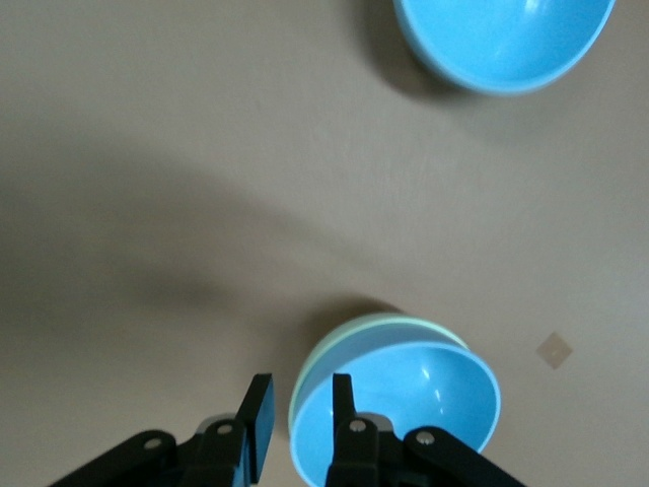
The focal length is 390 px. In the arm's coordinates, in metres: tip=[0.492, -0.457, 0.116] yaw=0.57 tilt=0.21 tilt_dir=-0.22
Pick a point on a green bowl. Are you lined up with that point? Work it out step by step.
Green bowl: at (331, 341)
Going straight down, the gripper lands at: (287, 294)
Gap right in the picture: about 0.024 m
Gap up in the picture: about -0.015 m
Picture right, in the arm's axes = (cos(yaw), sin(yaw)) = (cos(0.57), sin(0.57)) = (0.842, 0.540)
Picture up, in the arm's axes = (-sin(yaw), cos(yaw)) = (-0.540, 0.842)
Move = gap right * picture right + gap up * picture up = 0.024 * (0.842, 0.540) + (-0.015) * (-0.540, 0.842) = (0.028, 0.000) m
Goal = tip + move = (0.492, -0.457) + (0.028, 0.000) = (0.520, -0.457) m
Length of the move = sqrt(0.028^2 + 0.000^2) = 0.028 m
Lined up (within 0.02 m)? 0.028 >= 0.02, so no
